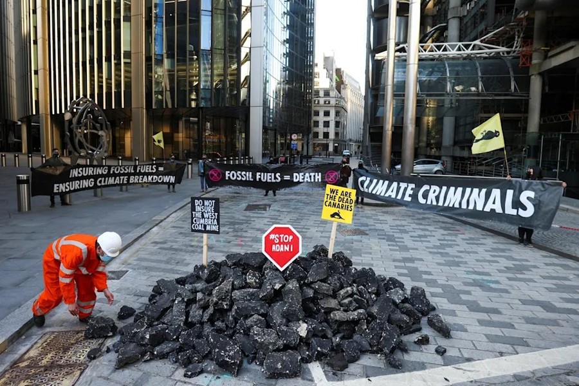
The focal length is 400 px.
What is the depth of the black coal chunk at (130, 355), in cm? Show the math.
Edges: (115, 361), (145, 349)
Actual span: about 35.5 cm
Apparent span = sqrt((145 - 115)^2 + (361 - 349)^2) = 32 px
Distance = focal length * actual span / apparent span = 400 * 35.5 / 32 = 443.8 cm
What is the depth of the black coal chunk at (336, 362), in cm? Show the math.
Edges: (332, 354), (343, 370)
Actual span: about 21.4 cm
Apparent span = sqrt((343 - 332)^2 + (370 - 354)^2) = 19 px
Distance = focal length * actual span / apparent span = 400 * 21.4 / 19 = 450.5 cm
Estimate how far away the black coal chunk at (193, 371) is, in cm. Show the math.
Edges: (183, 374), (203, 366)
Actual span: about 22.5 cm
Apparent span = sqrt((203 - 183)^2 + (374 - 366)^2) = 22 px
Distance = focal length * actual span / apparent span = 400 * 22.5 / 22 = 409.1 cm
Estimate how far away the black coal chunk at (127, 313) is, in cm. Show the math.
Edges: (117, 312), (135, 312)
Actual span: about 24.1 cm
Apparent span = 135 - 117 = 18 px
Distance = focal length * actual span / apparent span = 400 * 24.1 / 18 = 535.6 cm
